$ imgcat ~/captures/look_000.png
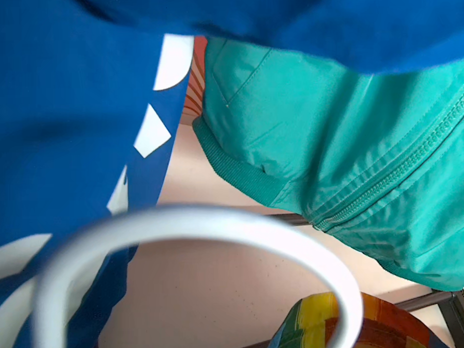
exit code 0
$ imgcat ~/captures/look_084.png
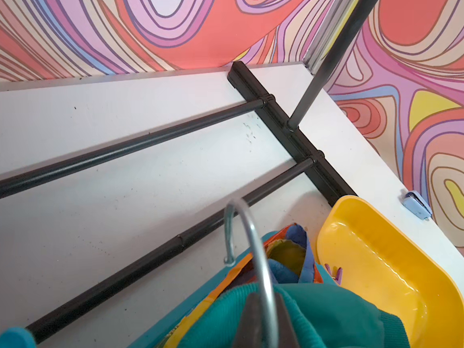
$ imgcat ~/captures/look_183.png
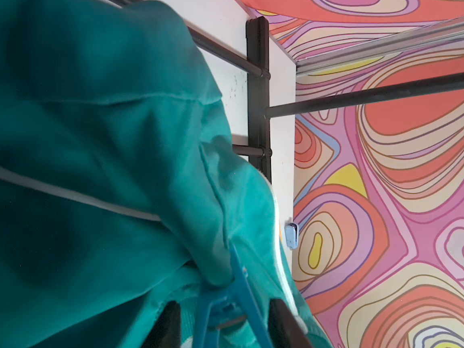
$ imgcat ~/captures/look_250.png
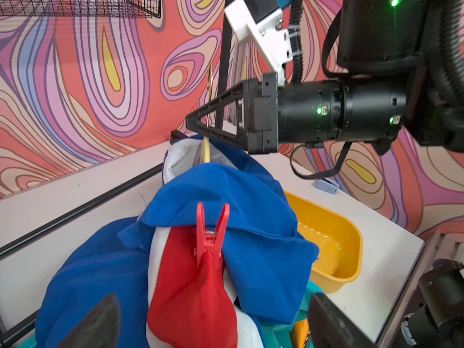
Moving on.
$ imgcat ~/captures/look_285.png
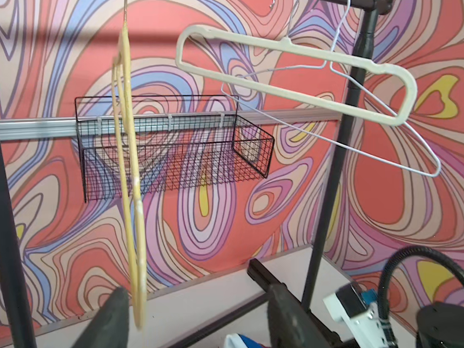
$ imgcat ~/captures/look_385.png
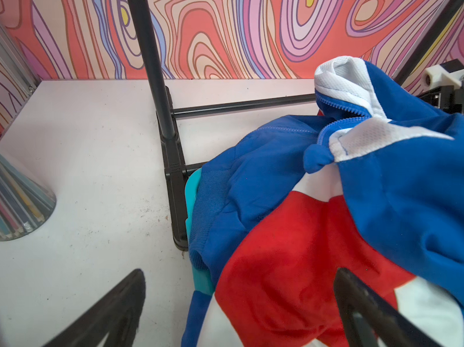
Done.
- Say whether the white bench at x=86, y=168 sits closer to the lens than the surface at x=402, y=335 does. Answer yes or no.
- No.
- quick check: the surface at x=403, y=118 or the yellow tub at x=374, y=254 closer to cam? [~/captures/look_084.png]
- The yellow tub at x=374, y=254.
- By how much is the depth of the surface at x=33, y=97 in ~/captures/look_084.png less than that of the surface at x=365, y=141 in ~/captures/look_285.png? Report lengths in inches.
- 17.8 inches.
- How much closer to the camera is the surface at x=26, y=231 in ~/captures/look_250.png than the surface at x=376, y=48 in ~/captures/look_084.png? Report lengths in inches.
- 6.2 inches.
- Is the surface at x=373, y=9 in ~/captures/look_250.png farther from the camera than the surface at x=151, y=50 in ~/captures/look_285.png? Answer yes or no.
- No.
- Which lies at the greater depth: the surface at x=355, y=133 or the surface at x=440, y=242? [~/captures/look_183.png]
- The surface at x=355, y=133.
